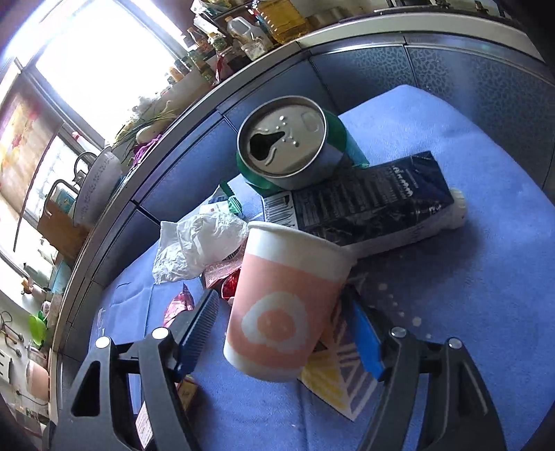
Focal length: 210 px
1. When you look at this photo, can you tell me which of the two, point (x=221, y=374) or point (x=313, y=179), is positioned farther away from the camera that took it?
point (x=221, y=374)
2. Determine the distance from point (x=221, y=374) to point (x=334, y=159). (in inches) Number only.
8
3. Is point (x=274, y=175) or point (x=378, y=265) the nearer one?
point (x=274, y=175)
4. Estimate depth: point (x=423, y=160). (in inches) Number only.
4
